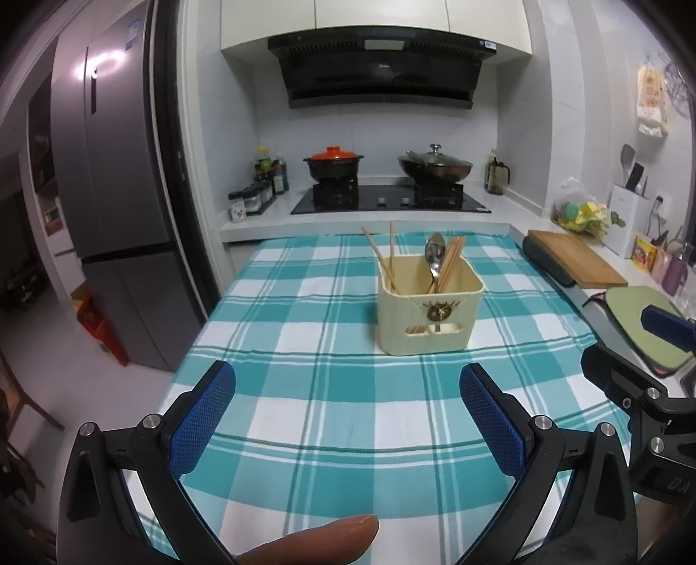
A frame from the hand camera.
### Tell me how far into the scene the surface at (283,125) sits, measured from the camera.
115.2 centimetres

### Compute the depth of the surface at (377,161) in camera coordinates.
124.8 centimetres

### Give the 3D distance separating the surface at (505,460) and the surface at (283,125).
144.4 centimetres

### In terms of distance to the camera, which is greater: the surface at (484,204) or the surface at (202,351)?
the surface at (484,204)

